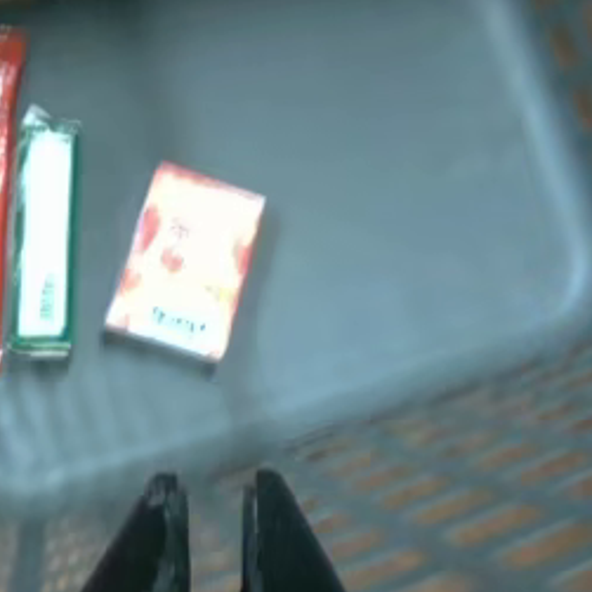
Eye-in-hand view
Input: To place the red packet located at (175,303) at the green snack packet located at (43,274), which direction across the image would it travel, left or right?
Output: Left.
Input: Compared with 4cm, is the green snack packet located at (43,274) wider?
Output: No.
